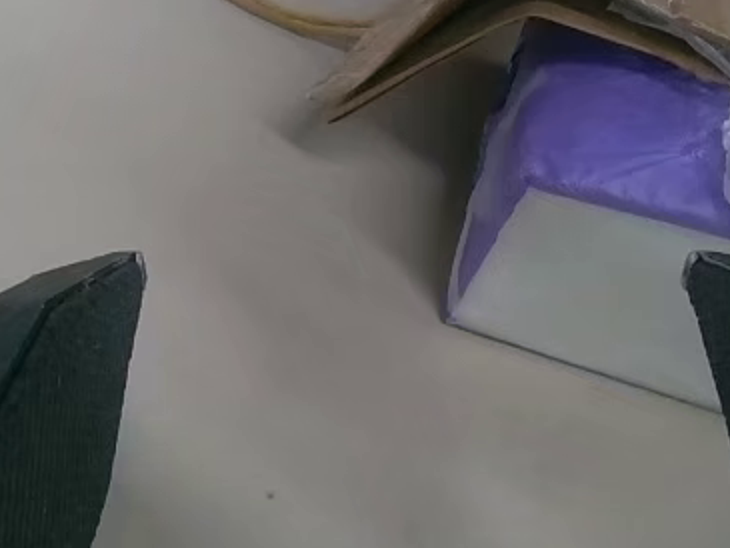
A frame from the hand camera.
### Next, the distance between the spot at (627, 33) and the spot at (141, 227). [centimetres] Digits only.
10.8

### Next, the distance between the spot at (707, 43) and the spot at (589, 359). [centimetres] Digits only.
6.7

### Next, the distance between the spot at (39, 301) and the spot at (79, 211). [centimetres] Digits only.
10.2

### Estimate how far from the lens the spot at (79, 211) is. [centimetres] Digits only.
17.1

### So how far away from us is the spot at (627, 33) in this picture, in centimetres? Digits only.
15.1

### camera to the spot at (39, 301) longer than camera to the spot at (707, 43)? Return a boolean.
false

